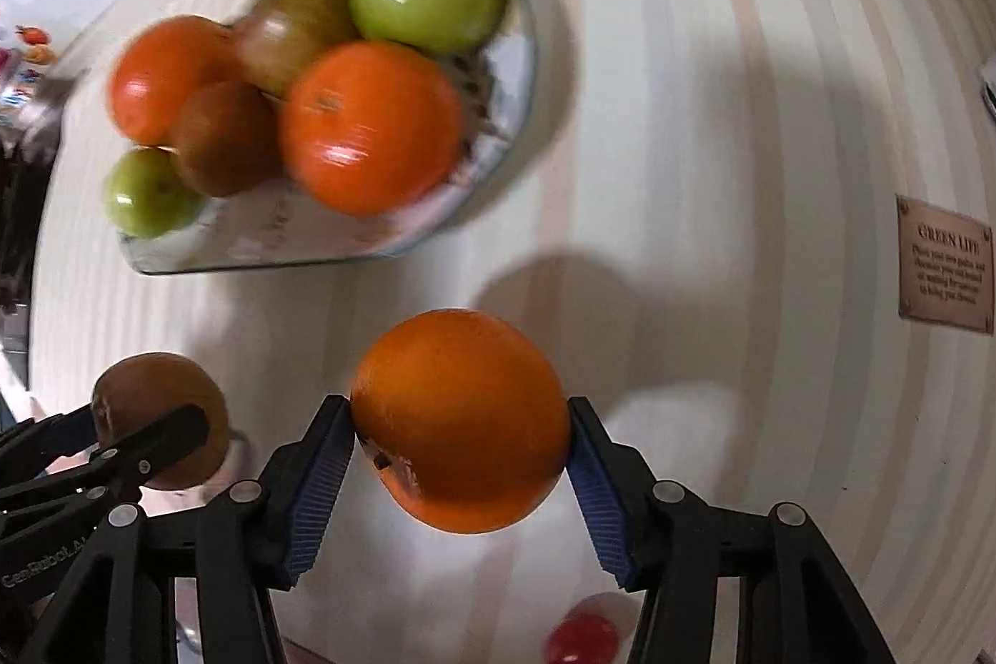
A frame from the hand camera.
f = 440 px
Q1. If a banner gradually covered the image from the top down, which of the small red cherry tomato located at <583, 646> or the orange located at <459, 414> would be hidden first?
A1. the orange

Q2. Treating the picture as a map oriented with north at the top, which is further south: the small red cherry tomato located at <583, 646> or the orange located at <459, 414>?
A2. the small red cherry tomato

